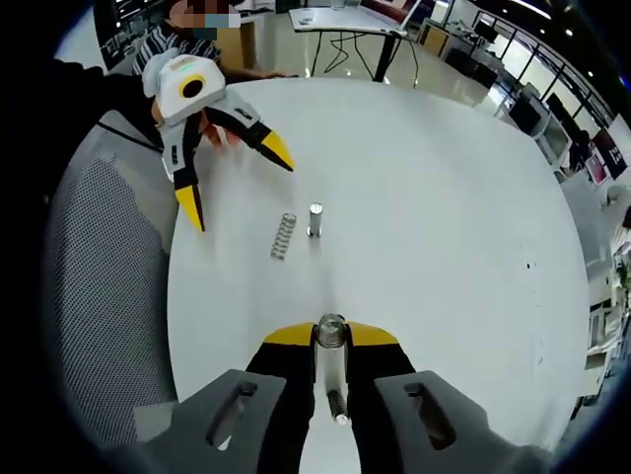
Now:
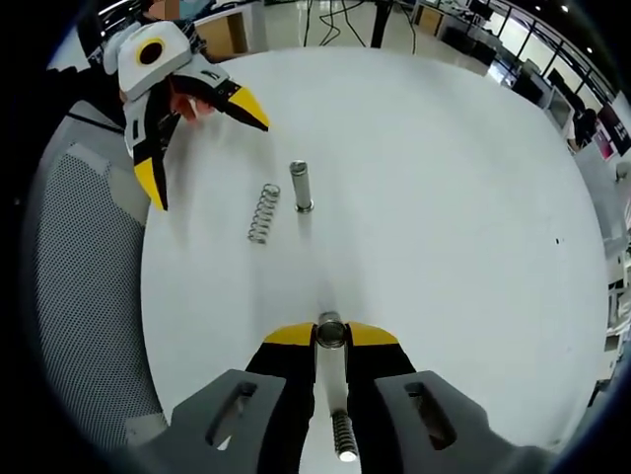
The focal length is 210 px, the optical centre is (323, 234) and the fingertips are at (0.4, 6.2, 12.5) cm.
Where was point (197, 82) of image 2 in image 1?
[231, 119]
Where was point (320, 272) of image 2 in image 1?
[328, 284]
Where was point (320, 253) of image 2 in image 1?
[326, 269]
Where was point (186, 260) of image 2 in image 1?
[213, 271]
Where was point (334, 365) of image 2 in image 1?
[334, 365]
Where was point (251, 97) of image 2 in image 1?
[280, 140]
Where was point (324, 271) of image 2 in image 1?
[331, 283]
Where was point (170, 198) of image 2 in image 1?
[205, 220]
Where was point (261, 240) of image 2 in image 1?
[281, 257]
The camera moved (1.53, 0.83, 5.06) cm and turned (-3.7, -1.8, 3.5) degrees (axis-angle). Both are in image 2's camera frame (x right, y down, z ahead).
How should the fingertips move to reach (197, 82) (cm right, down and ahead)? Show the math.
In image 1: (231, 119)
Lens distortion: too large to triangulate
Depth by eye ≈ 13.1 cm
Right of the camera ≈ -11.9 cm
Down from the camera ≈ -14.3 cm
From the fingertips = (right, down, depth) - fingertips = (-11.9, -14.3, 13.1) - (0.4, 6.2, 12.5) = (-12.3, -20.5, 0.6) cm
Between the fingers? no
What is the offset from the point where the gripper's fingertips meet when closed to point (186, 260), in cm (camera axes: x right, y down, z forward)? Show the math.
In image 1: (213, 271)
Lens distortion: too large to triangulate
Depth by eye ≈ 16.4 cm
Right of the camera ≈ -12.7 cm
Down from the camera ≈ 2.4 cm
From the fingertips = (right, down, depth) - fingertips = (-12.7, 2.4, 16.4) - (0.4, 6.2, 12.5) = (-13.1, -3.8, 3.9) cm
Between the fingers? no
